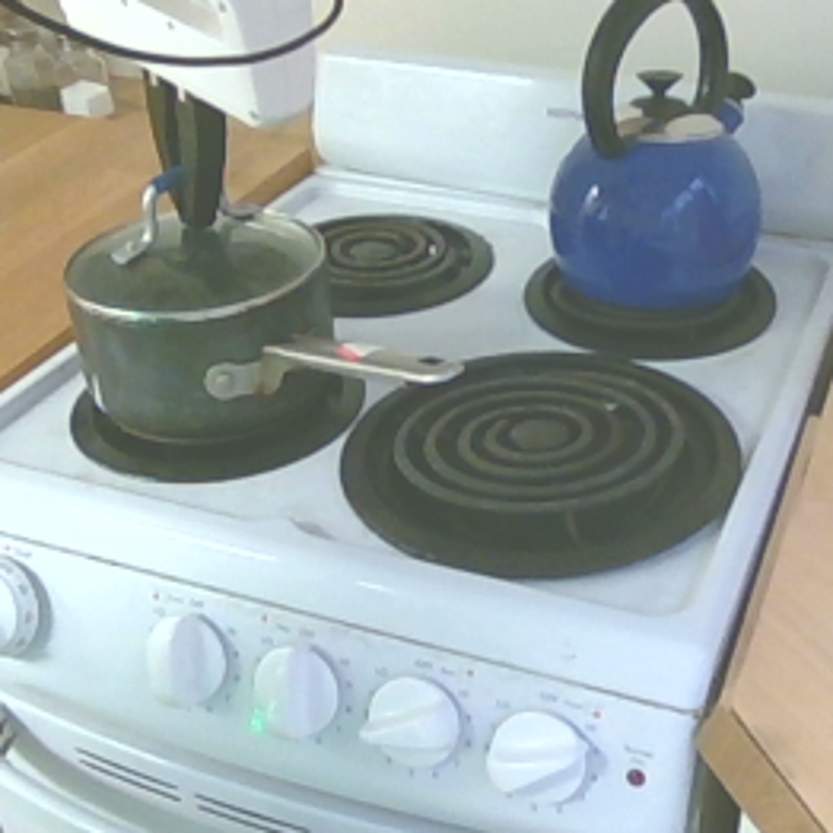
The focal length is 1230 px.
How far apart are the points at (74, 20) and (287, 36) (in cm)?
18.4
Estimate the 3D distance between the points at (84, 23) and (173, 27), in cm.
9.7
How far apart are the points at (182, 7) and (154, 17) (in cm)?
2.7
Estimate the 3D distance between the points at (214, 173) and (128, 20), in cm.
9.4
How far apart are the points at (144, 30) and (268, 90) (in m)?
0.105
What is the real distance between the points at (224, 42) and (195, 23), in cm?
2.5
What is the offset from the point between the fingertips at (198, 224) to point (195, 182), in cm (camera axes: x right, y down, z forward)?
0.7, -1.8, -3.2
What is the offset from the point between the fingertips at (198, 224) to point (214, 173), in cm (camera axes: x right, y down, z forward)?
1.6, -2.5, -2.6
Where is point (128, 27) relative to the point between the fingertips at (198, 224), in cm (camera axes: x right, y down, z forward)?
-1.9, -9.6, -6.9
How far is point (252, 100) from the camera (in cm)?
61.6
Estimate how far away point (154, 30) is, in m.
0.658
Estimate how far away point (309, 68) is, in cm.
62.7
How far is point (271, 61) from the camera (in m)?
0.608
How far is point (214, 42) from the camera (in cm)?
62.3
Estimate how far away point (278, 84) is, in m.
0.616
